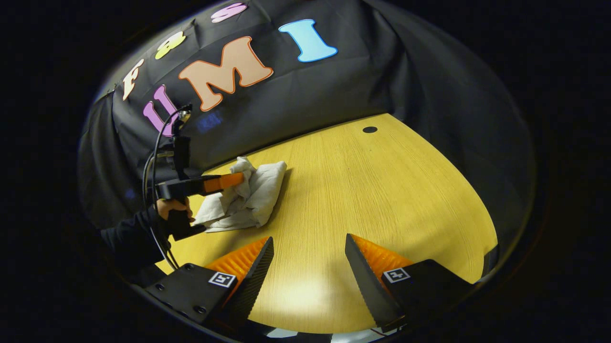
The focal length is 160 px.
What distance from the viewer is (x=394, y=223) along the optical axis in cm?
24.3

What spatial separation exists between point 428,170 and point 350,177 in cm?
21.3

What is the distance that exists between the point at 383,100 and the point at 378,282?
2.302 ft

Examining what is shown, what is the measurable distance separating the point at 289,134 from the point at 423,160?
21.38 inches

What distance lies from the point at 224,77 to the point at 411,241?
812mm

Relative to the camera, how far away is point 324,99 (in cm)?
53.3

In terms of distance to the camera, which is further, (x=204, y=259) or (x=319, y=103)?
(x=319, y=103)

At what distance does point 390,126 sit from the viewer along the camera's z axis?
0.50m

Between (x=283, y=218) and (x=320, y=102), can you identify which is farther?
(x=320, y=102)

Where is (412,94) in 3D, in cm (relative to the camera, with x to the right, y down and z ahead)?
(49.1, -42.5, 48.3)

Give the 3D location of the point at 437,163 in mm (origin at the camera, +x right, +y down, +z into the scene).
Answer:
(345, -35, 292)

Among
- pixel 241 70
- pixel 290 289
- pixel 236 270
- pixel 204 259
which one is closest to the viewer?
pixel 236 270

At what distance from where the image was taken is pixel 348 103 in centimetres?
54.0

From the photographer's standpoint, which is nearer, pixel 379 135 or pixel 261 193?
pixel 261 193

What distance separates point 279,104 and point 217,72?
1.075ft

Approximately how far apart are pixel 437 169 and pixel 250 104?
689 mm

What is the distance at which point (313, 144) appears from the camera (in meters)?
0.58

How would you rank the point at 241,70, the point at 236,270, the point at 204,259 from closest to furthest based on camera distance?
the point at 236,270, the point at 204,259, the point at 241,70

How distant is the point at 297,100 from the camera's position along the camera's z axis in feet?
1.76

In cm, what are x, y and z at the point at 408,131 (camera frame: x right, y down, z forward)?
(36.5, -17.7, 43.6)

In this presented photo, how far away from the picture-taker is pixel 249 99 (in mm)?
522

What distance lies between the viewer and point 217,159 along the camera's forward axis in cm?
71.3

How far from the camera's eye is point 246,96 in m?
0.51
